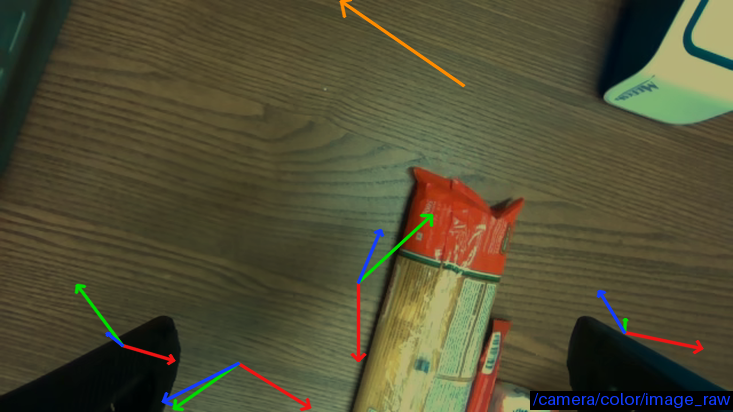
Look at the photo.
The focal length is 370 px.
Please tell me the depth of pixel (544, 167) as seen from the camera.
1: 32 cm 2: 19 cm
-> 1
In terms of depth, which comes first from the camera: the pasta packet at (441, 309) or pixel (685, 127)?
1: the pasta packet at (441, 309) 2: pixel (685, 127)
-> 1
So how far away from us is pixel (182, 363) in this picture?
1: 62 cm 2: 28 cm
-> 2
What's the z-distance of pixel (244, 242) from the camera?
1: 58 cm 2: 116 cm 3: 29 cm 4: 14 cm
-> 3
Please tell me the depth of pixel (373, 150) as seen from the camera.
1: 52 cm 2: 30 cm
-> 2
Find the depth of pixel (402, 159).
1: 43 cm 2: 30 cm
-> 2
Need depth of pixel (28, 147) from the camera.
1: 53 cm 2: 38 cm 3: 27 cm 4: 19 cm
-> 3
